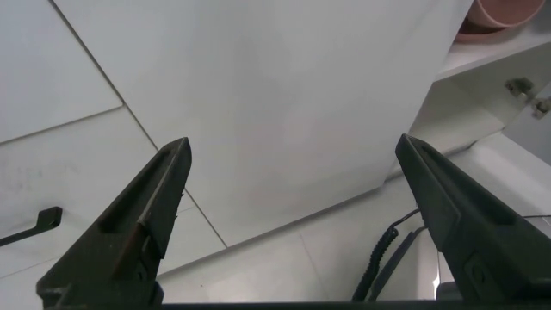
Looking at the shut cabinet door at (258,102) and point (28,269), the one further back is point (28,269).
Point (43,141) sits 23.8 centimetres from the camera.
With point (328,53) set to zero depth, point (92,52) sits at -8.9 centimetres.
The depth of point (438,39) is 33.6 centimetres.
